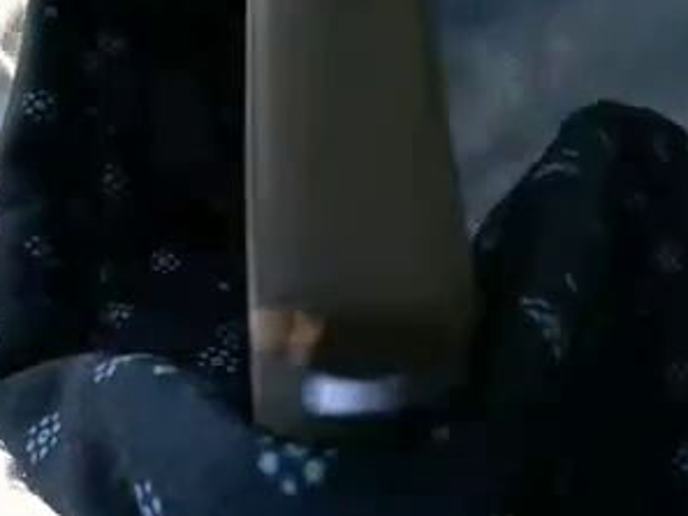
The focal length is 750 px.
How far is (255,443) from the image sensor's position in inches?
2.90

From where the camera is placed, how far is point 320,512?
7.0 centimetres

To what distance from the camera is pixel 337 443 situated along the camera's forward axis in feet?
0.241

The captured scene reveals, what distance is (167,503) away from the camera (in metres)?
0.073
